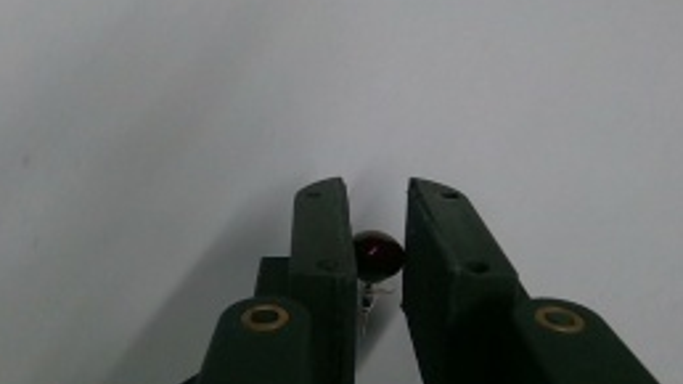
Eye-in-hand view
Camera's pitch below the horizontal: 71°
